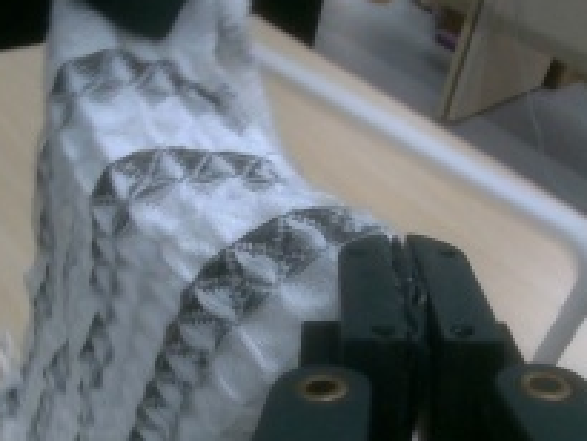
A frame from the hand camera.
**Question:** Say the depth of the cloth at 161,230.
A: 11 cm B: 22 cm C: 5 cm D: 43 cm
**Answer:** A: 11 cm

**Question:** Compare the depth of the point at 393,170 and the point at 459,379. Which is farther?
A: the point at 459,379 B: the point at 393,170
**Answer:** B: the point at 393,170

**Question:** Which object has the greater depth, the point at 144,38 or the point at 307,207?
A: the point at 307,207 B: the point at 144,38
**Answer:** B: the point at 144,38

**Question:** Distance from camera to the point at 568,81: does it exceed 400 cm?
A: No B: Yes
**Answer:** A: No

